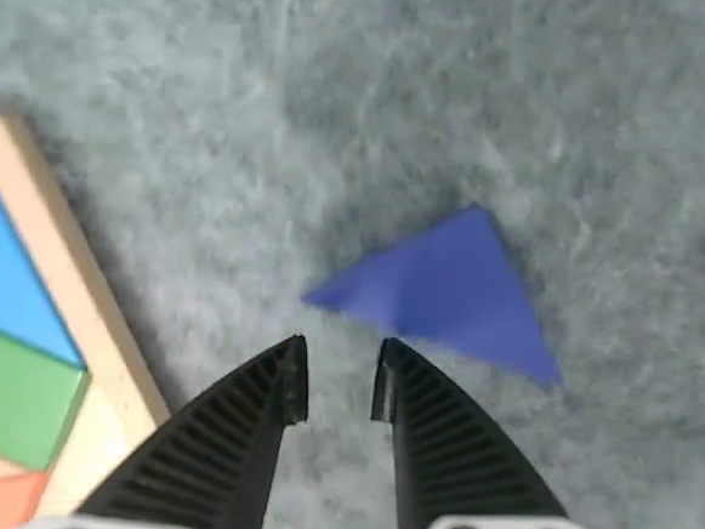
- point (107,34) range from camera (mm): 121
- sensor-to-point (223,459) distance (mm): 90
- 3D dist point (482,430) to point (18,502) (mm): 142
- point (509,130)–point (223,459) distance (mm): 91
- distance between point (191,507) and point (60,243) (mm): 78
